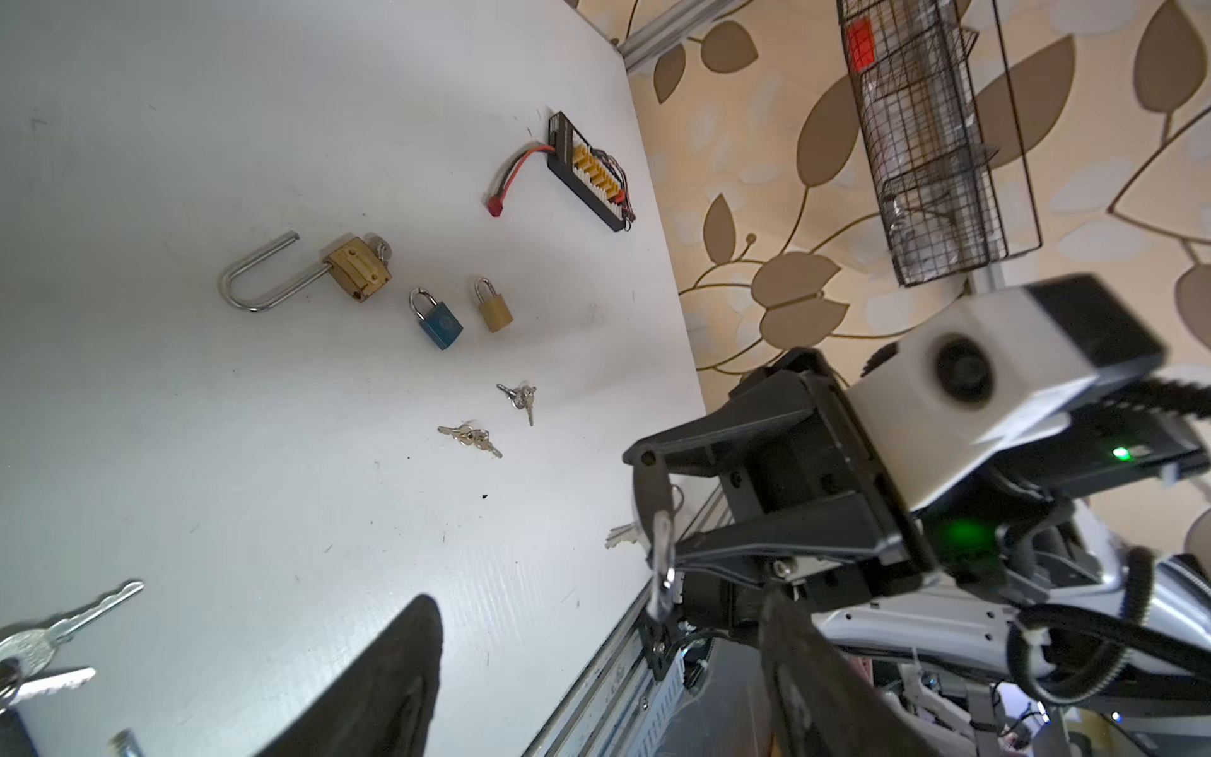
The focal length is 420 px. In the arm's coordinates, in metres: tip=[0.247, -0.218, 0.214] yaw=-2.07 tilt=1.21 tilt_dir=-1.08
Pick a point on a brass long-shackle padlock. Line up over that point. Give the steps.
Brass long-shackle padlock: at (357, 269)
Where the gripper would land: (246, 607)
Gap right in the picture ≈ 0.001 m
Gap up in the picture ≈ 0.172 m
Picture right, in the arm's axes = (cos(yaw), sin(yaw)) = (cos(-2.07), sin(-2.07)) = (-0.479, -0.878)
Picture up, in the arm's axes = (-sin(yaw), cos(yaw)) = (0.878, -0.479)
Move = gap right · picture right + gap up · picture up = 0.001 · (-0.479, -0.878) + 0.172 · (0.878, -0.479) = (0.151, -0.083) m
New position = tip + move = (0.247, -0.218) + (0.151, -0.083) = (0.398, -0.301) m
Length of the move = √(0.151² + (-0.083)²) = 0.172 m
Lined up before the move (within 0.02 m)? 0.172 ≥ 0.02, so no
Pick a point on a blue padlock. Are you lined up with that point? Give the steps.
Blue padlock: at (438, 323)
Where the gripper would land: (246, 607)
Gap right in the picture ≈ 0.061 m
Gap up in the picture ≈ 0.168 m
Picture right, in the arm's axes = (cos(yaw), sin(yaw)) = (cos(-2.07), sin(-2.07)) = (-0.479, -0.878)
Picture up, in the arm's axes = (-sin(yaw), cos(yaw)) = (0.878, -0.479)
Move = gap right · picture right + gap up · picture up = 0.061 · (-0.479, -0.878) + 0.168 · (0.878, -0.479) = (0.118, -0.134) m
New position = tip + move = (0.247, -0.218) + (0.118, -0.134) = (0.365, -0.352) m
Length of the move = √(0.118² + (-0.134)²) = 0.179 m
Lined up (within 0.02 m)? 0.179 ≥ 0.02, so no
